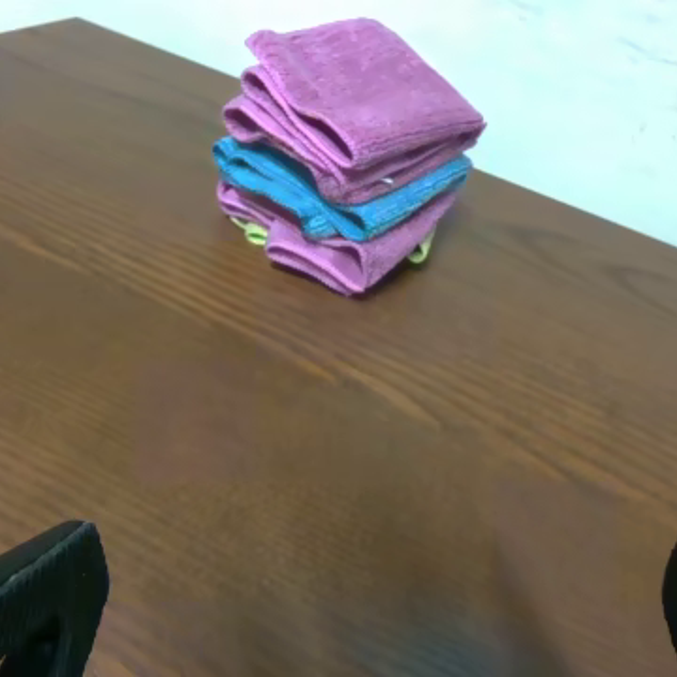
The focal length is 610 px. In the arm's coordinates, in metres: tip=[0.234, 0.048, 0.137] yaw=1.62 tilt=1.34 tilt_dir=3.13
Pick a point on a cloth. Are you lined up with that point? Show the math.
Cloth: at (256, 168)
Where the gripper would land if lowered vertically: below the image
Offset right in the image ≈ -0.055 m
Offset up in the image ≈ 0.298 m
Image right, in the arm's axes = (cos(yaw), sin(yaw)) = (cos(1.62), sin(1.62)) = (-0.049, 0.999)
Image up, in the arm's axes = (-sin(yaw), cos(yaw)) = (-0.999, -0.049)
Move = offset right × image right + offset up × image up = -0.055 × (-0.049, 0.999) + 0.298 × (-0.999, -0.049) = (-0.295, -0.070) m
New position = tip + move = (0.234, 0.048) + (-0.295, -0.070) = (-0.061, -0.022) m
Distance to move = √((-0.295)² + (-0.070)²) = 0.303 m
Lined up (within 0.02 m)? 0.303 ≥ 0.02, so no
